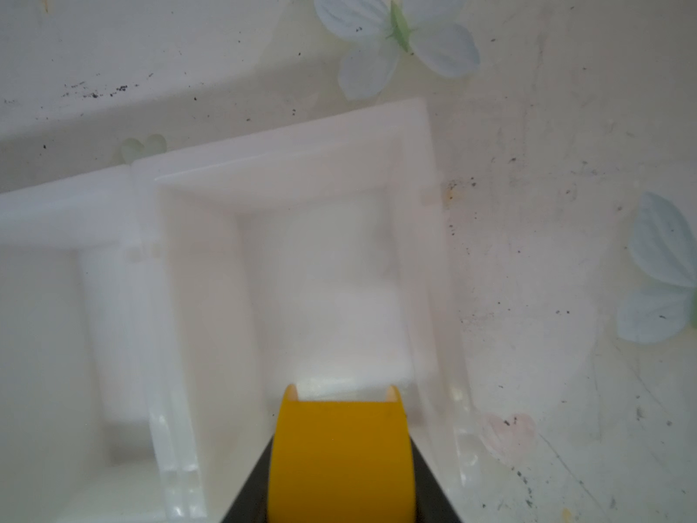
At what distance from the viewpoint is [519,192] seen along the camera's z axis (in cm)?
19.2

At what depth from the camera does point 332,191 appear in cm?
18.5

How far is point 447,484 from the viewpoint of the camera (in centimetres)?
13.7

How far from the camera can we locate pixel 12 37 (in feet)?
0.74

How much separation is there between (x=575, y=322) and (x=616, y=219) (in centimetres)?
6.6

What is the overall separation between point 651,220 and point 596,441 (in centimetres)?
13.6

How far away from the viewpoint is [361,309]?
193 mm

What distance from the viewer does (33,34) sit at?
0.22 meters

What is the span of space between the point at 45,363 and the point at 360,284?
7.73 inches

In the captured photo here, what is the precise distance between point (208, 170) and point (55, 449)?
18.9 cm

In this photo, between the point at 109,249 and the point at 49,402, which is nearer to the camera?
the point at 49,402

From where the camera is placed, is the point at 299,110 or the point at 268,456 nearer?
the point at 268,456

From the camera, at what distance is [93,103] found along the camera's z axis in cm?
21.9

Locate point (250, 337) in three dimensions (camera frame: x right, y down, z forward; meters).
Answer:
(-0.065, 0.047, 0.191)

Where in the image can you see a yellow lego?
(340,452)

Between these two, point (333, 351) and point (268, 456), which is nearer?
point (268, 456)

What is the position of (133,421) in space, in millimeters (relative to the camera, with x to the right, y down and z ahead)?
(-155, 108, 204)

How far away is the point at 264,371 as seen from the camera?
0.20 m
